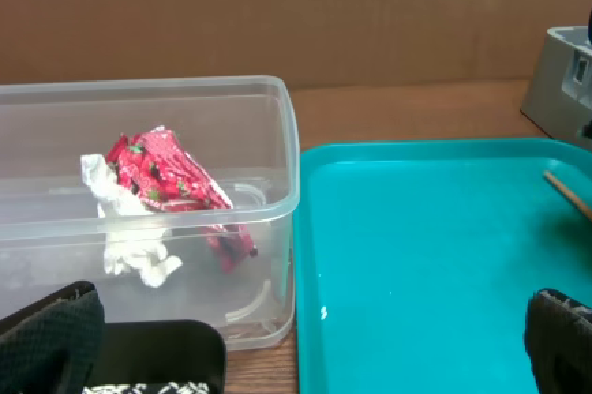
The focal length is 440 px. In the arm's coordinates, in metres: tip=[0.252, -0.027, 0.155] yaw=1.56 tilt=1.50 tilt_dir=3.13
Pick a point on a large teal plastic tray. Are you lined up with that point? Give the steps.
Large teal plastic tray: at (438, 228)
Where the gripper would land, going straight down: below the image
Offset right in the image: about 0.103 m
Offset up in the image: about 0.215 m
Image right, in the arm's axes = (cos(yaw), sin(yaw)) = (cos(1.56), sin(1.56)) = (0.011, 1.000)
Image up, in the arm's axes = (-sin(yaw), cos(yaw)) = (-1.000, 0.011)
Move = offset right * image right + offset up * image up = 0.103 * (0.011, 1.000) + 0.215 * (-1.000, 0.011) = (-0.214, 0.105) m
New position = tip + move = (0.252, -0.027) + (-0.214, 0.105) = (0.038, 0.078) m
Distance to move = sqrt((-0.214)^2 + 0.105^2) = 0.238 m
Lined up (within 0.02 m)? 0.238 >= 0.02, so no
